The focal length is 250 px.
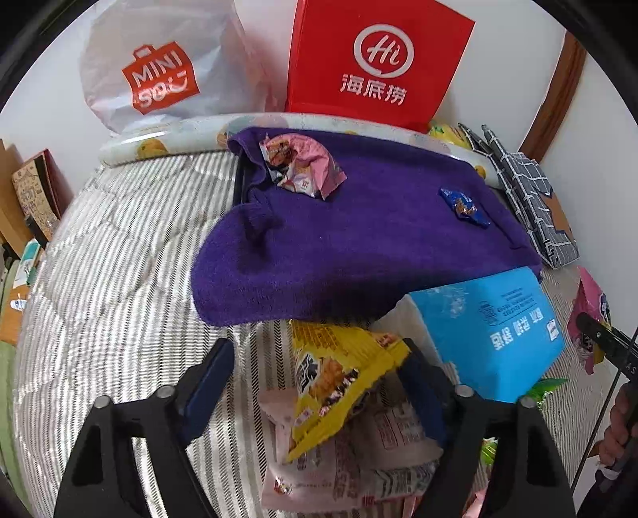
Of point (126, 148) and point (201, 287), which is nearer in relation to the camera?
point (201, 287)

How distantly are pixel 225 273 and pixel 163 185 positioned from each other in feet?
0.575

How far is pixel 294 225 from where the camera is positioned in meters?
0.201

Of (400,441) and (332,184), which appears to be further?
(332,184)

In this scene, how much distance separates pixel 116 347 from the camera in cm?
12.4

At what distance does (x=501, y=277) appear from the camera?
0.136 meters

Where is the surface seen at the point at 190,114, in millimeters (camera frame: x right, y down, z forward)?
(-154, -200, 223)

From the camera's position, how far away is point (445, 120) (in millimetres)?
412

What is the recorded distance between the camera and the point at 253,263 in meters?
0.150

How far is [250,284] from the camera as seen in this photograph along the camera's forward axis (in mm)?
130

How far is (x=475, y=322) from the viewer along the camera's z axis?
110 millimetres

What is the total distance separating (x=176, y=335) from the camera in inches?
5.50

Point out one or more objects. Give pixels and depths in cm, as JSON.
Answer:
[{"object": "yellow packet", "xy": [339, 379], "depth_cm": 8.5}]

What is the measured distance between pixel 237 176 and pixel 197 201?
5.7 cm

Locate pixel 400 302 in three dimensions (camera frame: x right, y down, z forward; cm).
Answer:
(4.6, 1.4, 12.7)

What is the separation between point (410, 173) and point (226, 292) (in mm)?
277

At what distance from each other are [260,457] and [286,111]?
396mm
